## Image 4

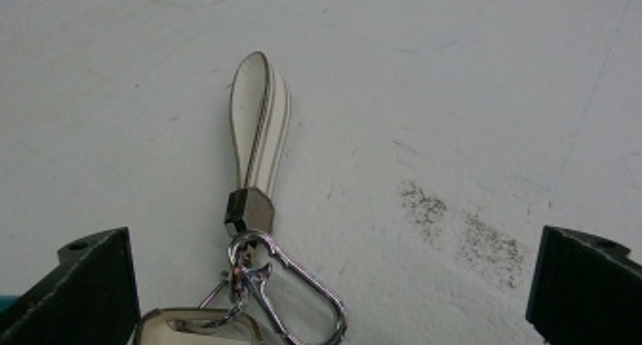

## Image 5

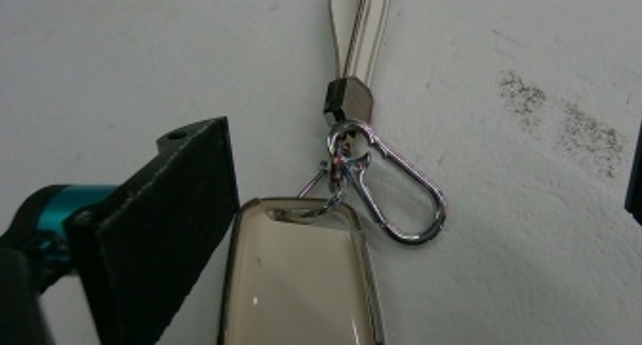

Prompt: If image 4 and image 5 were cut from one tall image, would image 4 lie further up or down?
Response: up

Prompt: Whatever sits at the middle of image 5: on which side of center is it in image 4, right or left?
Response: left

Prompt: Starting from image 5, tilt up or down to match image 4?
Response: up

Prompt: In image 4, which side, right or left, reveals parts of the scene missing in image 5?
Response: right

